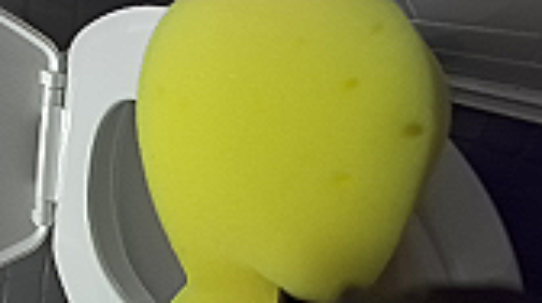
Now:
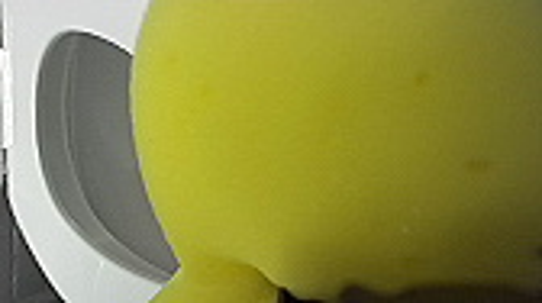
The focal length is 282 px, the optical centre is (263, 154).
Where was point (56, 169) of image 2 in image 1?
[100, 225]
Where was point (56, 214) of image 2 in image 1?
[98, 274]
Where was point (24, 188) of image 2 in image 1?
[68, 243]
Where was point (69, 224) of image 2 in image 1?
[110, 286]
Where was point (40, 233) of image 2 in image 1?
[79, 292]
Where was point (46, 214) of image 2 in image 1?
[88, 272]
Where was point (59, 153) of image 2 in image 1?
[104, 208]
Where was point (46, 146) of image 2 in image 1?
[94, 203]
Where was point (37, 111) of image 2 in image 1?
[89, 170]
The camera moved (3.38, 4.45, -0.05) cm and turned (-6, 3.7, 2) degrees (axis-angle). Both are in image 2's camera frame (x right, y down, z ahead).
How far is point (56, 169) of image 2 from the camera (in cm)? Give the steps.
In image 1: (100, 225)
Lens distortion: small
Without the rotation = (100, 225) rotated by (6, -3.7, -2) degrees = (81, 202)
Disparity in y = 202 - 169 = 33 px
Pixels from centre = 202 - 154 = 48 px
Depth = (focal length · move down - pixels from centre · move ahead) / disparity = (282 · 4.45 - 48 · (-0.05)) / 33 = (1254.9 - (-2.4)) / 33 = 1257.3 / 33 = 38.1 cm
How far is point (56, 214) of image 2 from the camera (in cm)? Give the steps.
In image 1: (98, 274)
Lens distortion: small
Without the rotation = (98, 274) rotated by (6, -3.7, -2) degrees = (84, 250)
Disparity in y = 250 - 214 = 36 px
Pixels from centre = 250 - 154 = 96 px
Depth = (focal length · move down - pixels from centre · move ahead) / disparity = (282 · 4.45 - 96 · (-0.05)) / 36 = (1254.9 - (-4.8)) / 36 = 1259.7 / 36 = 35.0 cm
